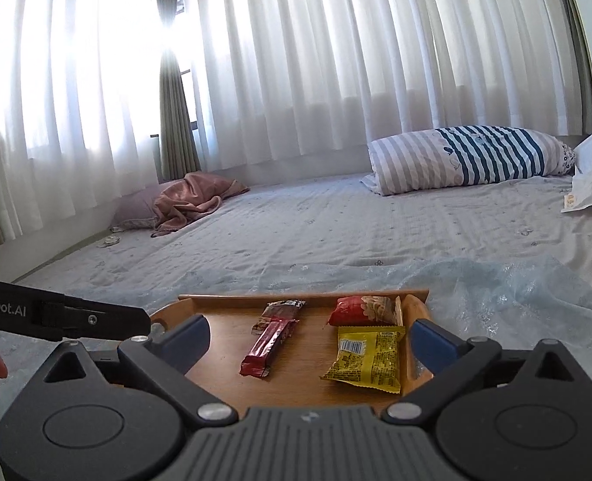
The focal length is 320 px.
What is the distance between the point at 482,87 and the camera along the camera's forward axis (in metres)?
1.30

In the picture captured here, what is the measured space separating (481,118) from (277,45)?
112.8 cm

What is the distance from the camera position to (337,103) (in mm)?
1547

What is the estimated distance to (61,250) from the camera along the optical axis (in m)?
1.08

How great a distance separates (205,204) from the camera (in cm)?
131.7

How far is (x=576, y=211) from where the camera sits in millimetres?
601

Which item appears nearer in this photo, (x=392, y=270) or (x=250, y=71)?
(x=392, y=270)

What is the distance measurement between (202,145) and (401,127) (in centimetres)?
110.6

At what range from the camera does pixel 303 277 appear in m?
0.54

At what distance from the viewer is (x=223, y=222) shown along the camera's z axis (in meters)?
1.10

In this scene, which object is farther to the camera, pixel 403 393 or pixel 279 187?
pixel 279 187

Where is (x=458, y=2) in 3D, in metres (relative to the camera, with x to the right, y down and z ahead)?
(0.813, -1.221, 1.172)

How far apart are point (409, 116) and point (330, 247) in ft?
3.65

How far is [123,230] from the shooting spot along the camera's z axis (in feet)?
4.33

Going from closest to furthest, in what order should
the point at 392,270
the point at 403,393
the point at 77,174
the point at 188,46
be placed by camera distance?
the point at 403,393 → the point at 392,270 → the point at 77,174 → the point at 188,46

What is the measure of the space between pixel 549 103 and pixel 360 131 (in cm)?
105.6

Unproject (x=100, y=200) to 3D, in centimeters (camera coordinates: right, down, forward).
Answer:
(-86.9, -17.4, 124.9)

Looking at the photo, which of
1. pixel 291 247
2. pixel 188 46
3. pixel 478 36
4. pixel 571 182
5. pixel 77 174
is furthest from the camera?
pixel 188 46

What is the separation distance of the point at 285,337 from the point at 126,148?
141.2cm

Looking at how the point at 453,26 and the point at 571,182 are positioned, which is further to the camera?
the point at 453,26

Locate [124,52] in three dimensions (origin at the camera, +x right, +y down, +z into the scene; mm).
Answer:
(-911, -973, 1314)

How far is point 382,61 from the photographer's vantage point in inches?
55.36

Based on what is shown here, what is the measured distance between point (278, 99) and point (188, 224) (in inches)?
34.46
